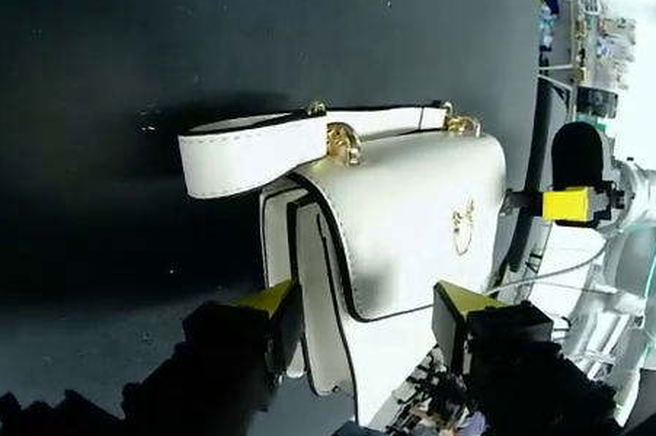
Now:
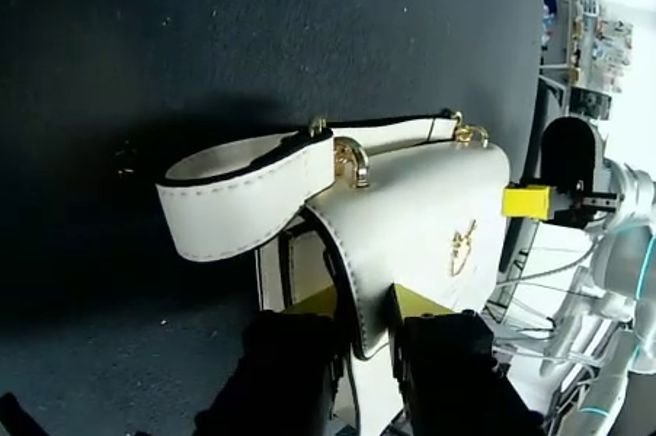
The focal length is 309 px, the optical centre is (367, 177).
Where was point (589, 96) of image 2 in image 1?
[596, 95]
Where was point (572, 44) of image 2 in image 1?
[576, 43]
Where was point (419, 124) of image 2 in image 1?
[409, 112]
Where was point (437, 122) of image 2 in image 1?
[426, 111]
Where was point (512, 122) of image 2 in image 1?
[512, 124]
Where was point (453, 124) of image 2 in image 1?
[442, 113]
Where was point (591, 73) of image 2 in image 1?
[596, 71]
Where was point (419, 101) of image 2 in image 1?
[412, 93]
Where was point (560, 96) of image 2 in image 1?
[567, 97]
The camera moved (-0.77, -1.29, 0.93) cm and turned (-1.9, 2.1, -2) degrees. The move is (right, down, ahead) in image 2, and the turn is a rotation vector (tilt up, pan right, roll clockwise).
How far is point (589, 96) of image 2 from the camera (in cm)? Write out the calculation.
In image 1: (596, 95)
Lens distortion: too large to triangulate
Estimated depth ~ 360.4 cm
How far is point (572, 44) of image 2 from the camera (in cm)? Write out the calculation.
In image 1: (576, 43)
Lens distortion: too large to triangulate
Estimated depth ~ 352.5 cm
